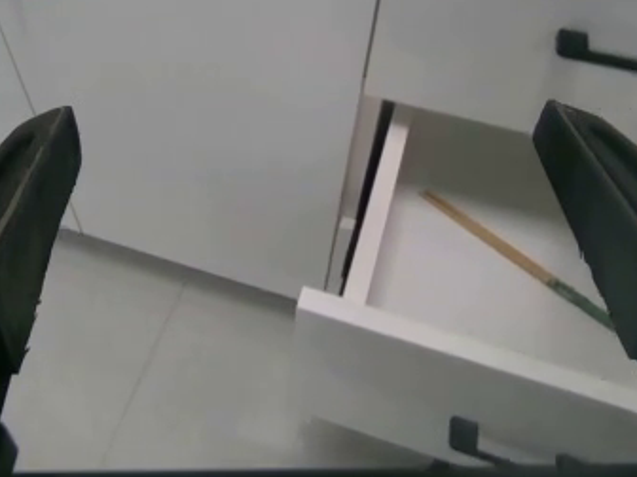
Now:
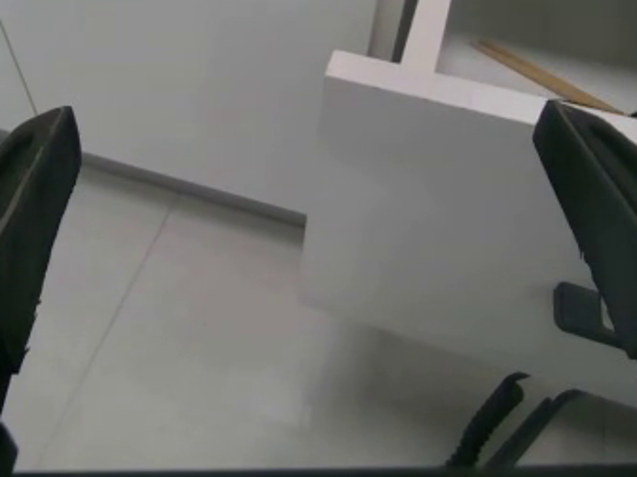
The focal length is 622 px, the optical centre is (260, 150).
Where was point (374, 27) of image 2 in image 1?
[342, 193]
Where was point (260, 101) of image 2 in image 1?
[257, 226]
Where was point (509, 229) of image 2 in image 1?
[416, 390]
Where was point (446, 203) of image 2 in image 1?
[377, 373]
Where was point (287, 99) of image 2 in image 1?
[278, 226]
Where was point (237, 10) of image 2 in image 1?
[240, 170]
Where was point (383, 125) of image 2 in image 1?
[335, 335]
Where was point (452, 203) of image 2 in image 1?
[380, 373]
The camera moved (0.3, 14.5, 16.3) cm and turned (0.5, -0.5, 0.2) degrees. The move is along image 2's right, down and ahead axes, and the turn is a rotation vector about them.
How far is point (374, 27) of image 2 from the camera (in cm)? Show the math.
Same point in image 1: (342, 193)
Lens distortion: small
Without the rotation = (342, 193) rotated by (-0.5, 0.5, -0.2) degrees = (348, 198)
Disparity in y = 198 - 27 = 171 px
Pixels from centre = 198 - 150 = 48 px
Depth = (focal length × move down - pixels from centre × move ahead) / disparity = (622 × 14.5 - 48 × 16.3) / 171 = (9019 - 782.4) / 171 = 8236.6 / 171 = 48.2 cm
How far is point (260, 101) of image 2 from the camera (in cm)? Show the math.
Same point in image 1: (257, 226)
Lens distortion: small
Without the rotation = (257, 226) rotated by (-0.5, 0.5, -0.2) degrees = (263, 232)
Disparity in y = 232 - 101 = 131 px
Pixels from centre = 232 - 150 = 82 px
Depth = (focal length × move down - pixels from centre × move ahead) / disparity = (622 × 14.5 - 82 × 16.3) / 131 = (9019 - 1336.6) / 131 = 7682.4 / 131 = 58.6 cm
